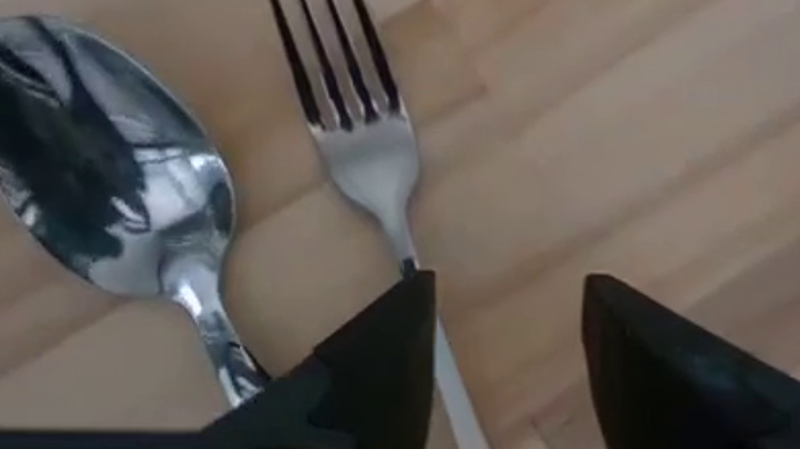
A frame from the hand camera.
Determine the axial distance between the fingertips and the spoon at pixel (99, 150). (in centimeters) 2.7
Along the direction of approach, how far does the fork lie ahead of the tips? (in centimeters) 4.6
right of the claw: the fork? no
